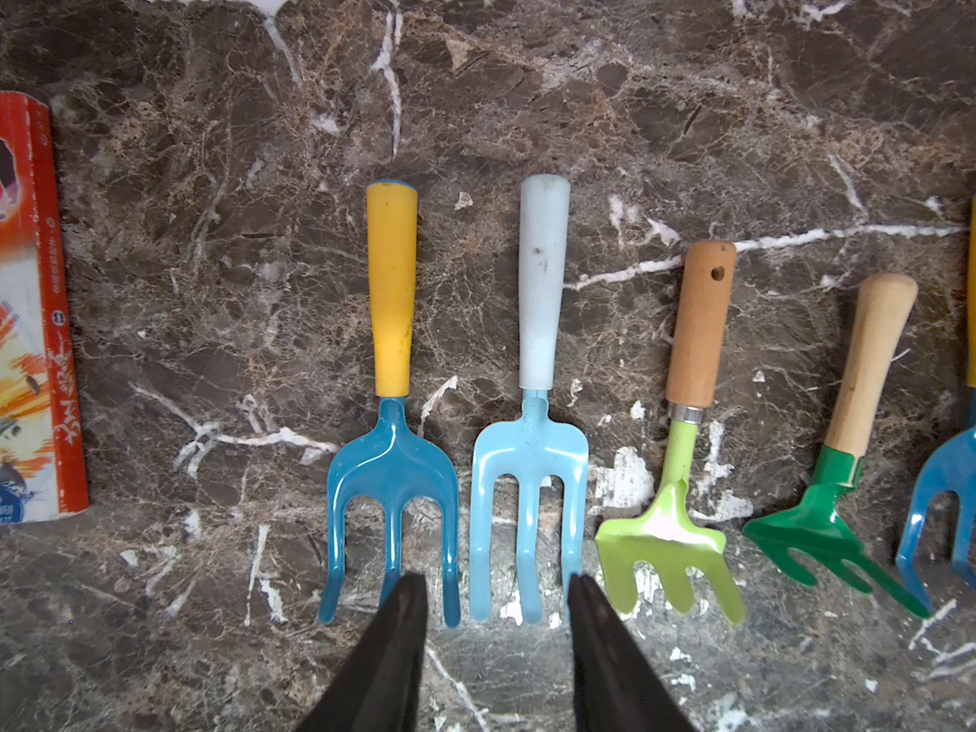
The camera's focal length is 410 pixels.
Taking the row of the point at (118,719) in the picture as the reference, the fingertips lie above it.
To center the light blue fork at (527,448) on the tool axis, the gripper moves 17 mm right and 49 mm down.
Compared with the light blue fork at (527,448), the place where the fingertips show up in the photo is lower.
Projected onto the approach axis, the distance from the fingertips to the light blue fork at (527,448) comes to 115 mm.
